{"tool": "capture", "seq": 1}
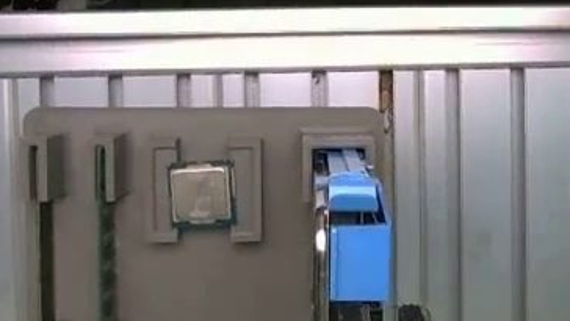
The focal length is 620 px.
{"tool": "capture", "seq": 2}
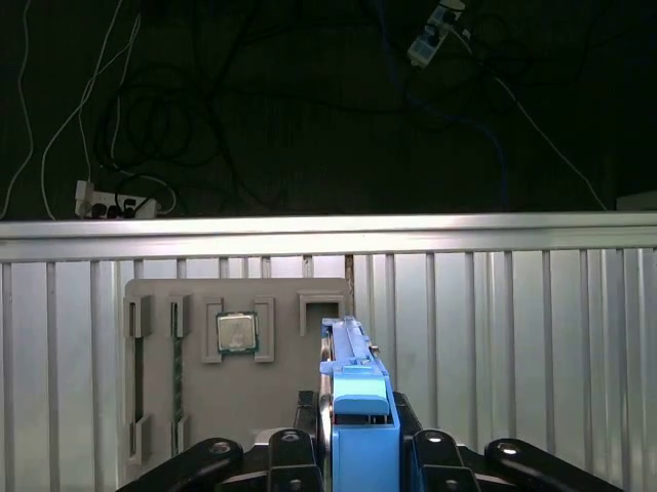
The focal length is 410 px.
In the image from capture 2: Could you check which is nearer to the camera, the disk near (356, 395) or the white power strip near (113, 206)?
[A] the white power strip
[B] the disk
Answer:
[B]
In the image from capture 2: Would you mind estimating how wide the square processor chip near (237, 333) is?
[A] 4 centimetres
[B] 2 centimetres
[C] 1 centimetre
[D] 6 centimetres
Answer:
[A]
